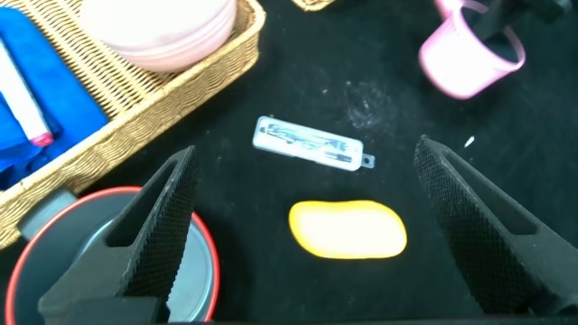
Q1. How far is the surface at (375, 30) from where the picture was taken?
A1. 0.413 m.

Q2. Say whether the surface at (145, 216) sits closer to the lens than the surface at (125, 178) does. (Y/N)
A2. Y.

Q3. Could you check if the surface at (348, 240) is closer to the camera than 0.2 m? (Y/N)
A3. N.

